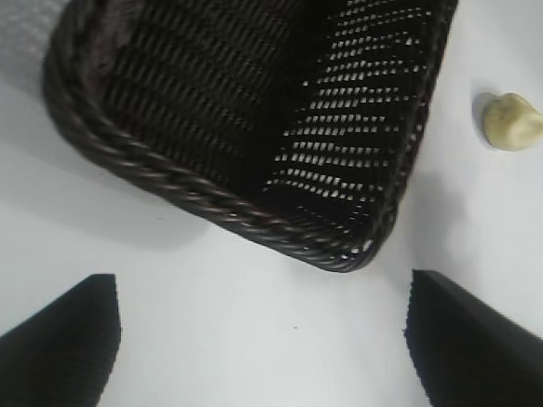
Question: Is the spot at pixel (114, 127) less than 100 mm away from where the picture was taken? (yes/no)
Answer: No.

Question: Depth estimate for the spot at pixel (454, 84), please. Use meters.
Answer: 0.490

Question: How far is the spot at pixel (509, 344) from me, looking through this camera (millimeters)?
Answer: 86

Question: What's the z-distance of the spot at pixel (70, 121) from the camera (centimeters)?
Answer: 18.7

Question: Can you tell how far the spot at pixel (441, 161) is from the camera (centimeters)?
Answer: 47.1

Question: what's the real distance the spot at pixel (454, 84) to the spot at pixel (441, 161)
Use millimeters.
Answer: 85

